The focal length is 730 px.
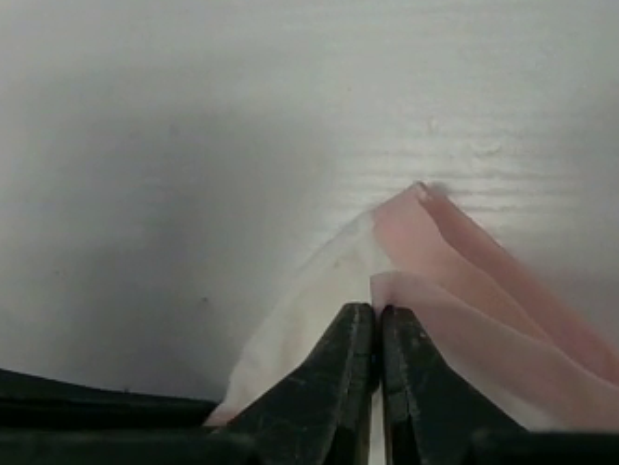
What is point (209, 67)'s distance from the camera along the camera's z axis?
0.717 feet

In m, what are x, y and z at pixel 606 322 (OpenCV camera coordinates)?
(0.076, 0.023, 0.182)

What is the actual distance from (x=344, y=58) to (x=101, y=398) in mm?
111

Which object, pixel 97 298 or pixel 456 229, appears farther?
pixel 97 298

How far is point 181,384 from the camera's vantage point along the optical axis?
0.227 m

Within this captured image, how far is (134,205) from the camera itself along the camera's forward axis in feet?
0.754

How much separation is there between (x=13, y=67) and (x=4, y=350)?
9.2 centimetres

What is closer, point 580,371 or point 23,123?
point 580,371

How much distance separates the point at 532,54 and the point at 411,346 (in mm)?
105

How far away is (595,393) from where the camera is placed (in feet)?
0.591

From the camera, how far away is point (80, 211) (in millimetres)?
237

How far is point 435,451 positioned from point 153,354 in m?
0.169

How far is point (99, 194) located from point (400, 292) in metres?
0.100

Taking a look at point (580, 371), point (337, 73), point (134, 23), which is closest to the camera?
point (580, 371)

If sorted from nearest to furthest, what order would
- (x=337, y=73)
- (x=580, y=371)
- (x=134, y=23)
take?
(x=580, y=371), (x=337, y=73), (x=134, y=23)

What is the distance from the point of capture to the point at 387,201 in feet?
0.659

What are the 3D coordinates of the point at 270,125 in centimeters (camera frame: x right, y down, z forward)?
(-1.1, -3.1, 21.3)

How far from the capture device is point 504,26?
187 millimetres

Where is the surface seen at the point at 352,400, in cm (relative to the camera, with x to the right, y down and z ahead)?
(0.6, 2.2, 9.8)

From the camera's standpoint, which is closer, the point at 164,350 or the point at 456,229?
the point at 456,229

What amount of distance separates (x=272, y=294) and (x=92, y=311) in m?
0.062

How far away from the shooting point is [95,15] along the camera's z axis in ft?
0.760

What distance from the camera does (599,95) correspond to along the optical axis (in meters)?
0.180
